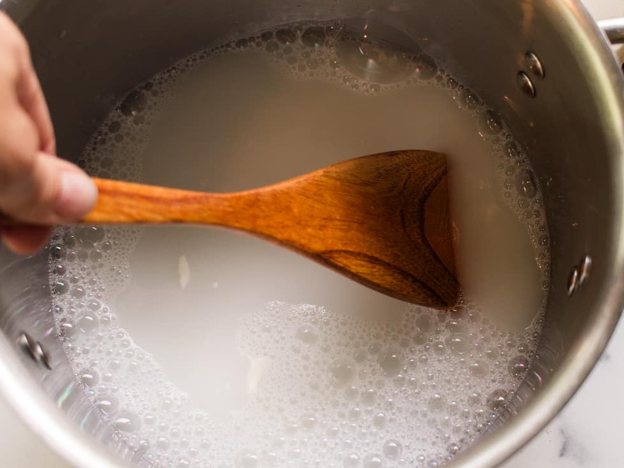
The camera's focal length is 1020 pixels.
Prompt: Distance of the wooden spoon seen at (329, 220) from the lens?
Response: The camera is 43.2 centimeters from the wooden spoon seen at (329, 220).

